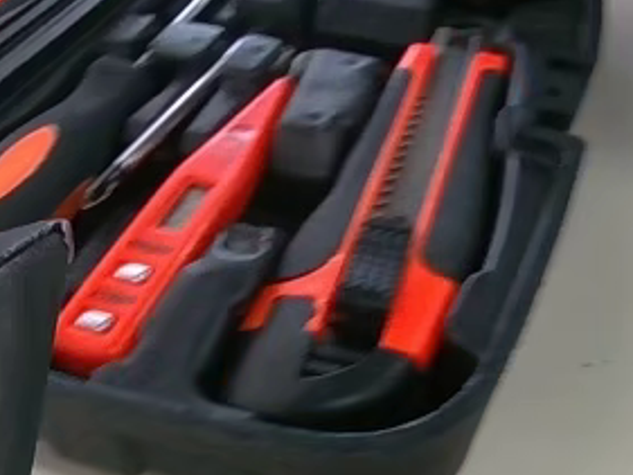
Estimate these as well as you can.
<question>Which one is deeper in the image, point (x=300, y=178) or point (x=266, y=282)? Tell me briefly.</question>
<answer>Farther: point (x=300, y=178)</answer>
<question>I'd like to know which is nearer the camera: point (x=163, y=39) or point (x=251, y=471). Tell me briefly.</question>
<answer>It's point (x=251, y=471).</answer>
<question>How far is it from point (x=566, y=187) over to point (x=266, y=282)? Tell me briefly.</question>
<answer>About 68 mm apart.</answer>
